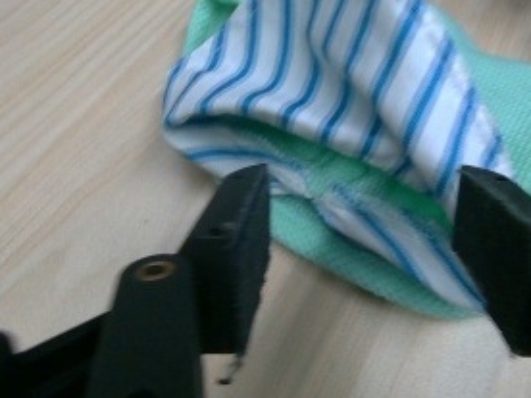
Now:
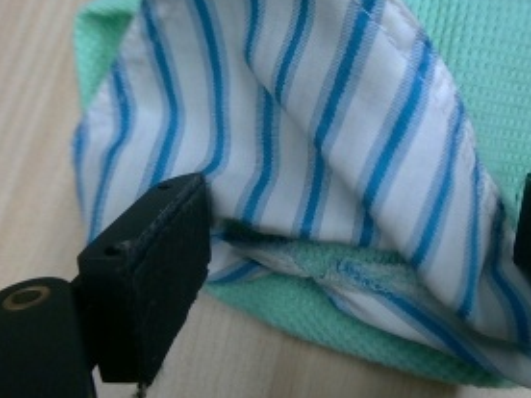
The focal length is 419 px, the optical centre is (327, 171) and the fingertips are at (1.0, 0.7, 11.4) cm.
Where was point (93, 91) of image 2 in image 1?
[198, 42]
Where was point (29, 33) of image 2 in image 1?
[155, 1]
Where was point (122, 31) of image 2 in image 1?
[229, 12]
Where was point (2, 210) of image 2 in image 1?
[89, 105]
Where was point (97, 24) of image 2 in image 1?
[212, 5]
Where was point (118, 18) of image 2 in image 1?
[227, 5]
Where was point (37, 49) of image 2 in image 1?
[157, 12]
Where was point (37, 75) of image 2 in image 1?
[150, 28]
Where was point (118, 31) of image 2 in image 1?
[223, 13]
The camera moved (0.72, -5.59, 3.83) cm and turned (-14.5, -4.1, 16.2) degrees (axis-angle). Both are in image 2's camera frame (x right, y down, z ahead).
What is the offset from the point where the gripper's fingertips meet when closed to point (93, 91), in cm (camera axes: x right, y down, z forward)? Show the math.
Match in image 1: (198, 42)
Lens distortion: small
Without the rotation = (198, 42) rotated by (14.5, 4.1, -16.2) degrees = (169, -38)
Parallax in y = -38 - 91 = -129 px
Pixels from centre = -38 - 171 = -209 px
Depth = (focal length · move down - pixels from centre · move ahead) / parallax = (419 · (-5.59) - (-209) · 3.83) / (-129) = (-2342.21 - (-800.47)) / (-129) = -1541.74 / (-129) = 12.0 cm
Right of the camera = (x - centre x) · depth / focal length = (93 - 327) · 12.0 / 419 = -6.7 cm
Down from the camera = (y - centre y) · depth / focal length = (91 - 171) · 12.0 / 419 = -2.3 cm
From the fingertips = (right, down, depth) - fingertips = (-6.7, -2.3, 12.0) - (1.0, 0.7, 11.4) = (-7.7, -3.0, 0.6) cm
Would the fingertips close on that exact spot? no
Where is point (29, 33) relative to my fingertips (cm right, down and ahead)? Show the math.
Match in image 1: (155, 1)
Lens distortion: small
Without the rotation = (155, 1) rotated by (14.5, 4.1, -16.2) degrees = (109, -70)
Parallax in y = -70 - 33 = -103 px
Pixels from centre = -70 - 171 = -241 px
Depth = (focal length · move down - pixels from centre · move ahead) / parallax = (419 · (-5.59) - (-241) · 3.83) / (-103) = (-2342.21 - (-923.03)) / (-103) = -1419.18 / (-103) = 13.8 cm
Right of the camera = (x - centre x) · depth / focal length = (29 - 327) · 13.8 / 419 = -9.8 cm
Down from the camera = (y - centre y) · depth / focal length = (33 - 171) · 13.8 / 419 = -4.5 cm
From the fingertips = (right, down, depth) - fingertips = (-9.8, -4.5, 13.8) - (1.0, 0.7, 11.4) = (-10.8, -5.2, 2.4) cm
Would the fingertips close on that exact spot? no
